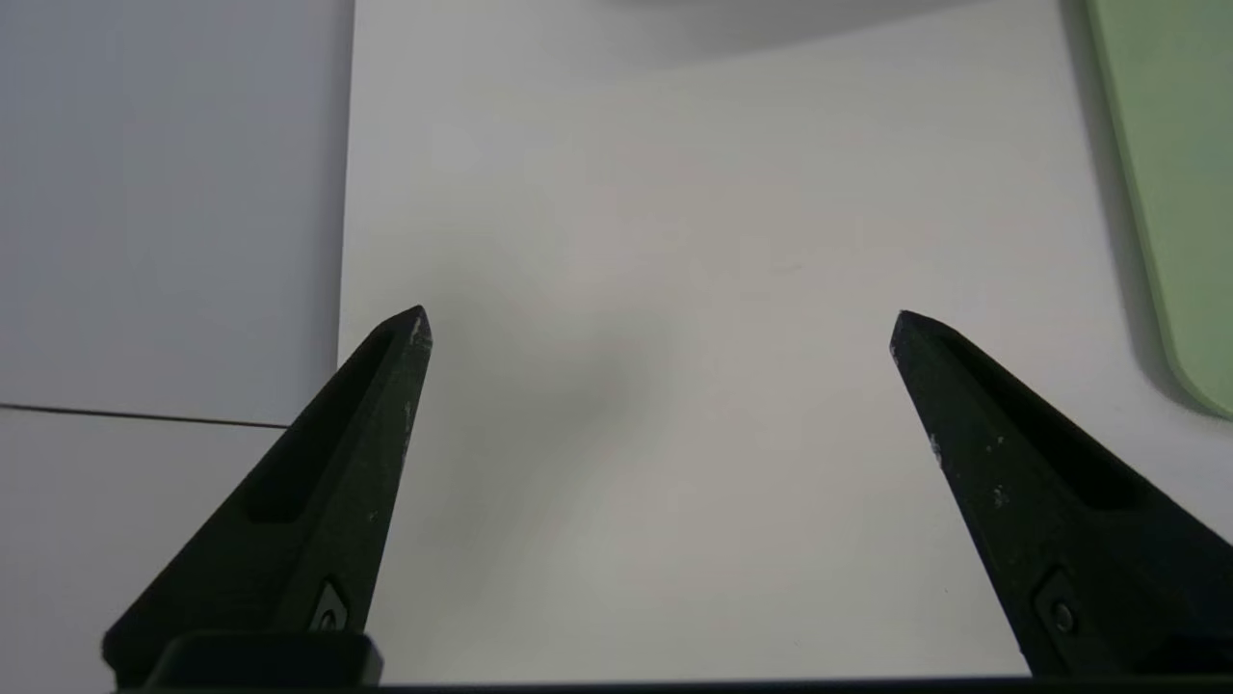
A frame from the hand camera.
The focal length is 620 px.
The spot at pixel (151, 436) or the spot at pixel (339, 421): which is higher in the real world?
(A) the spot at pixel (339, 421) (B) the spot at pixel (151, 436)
(A) the spot at pixel (339, 421)
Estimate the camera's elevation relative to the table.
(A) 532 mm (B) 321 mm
(B) 321 mm
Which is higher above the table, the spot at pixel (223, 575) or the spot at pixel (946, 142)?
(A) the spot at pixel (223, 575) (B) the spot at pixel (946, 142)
(A) the spot at pixel (223, 575)
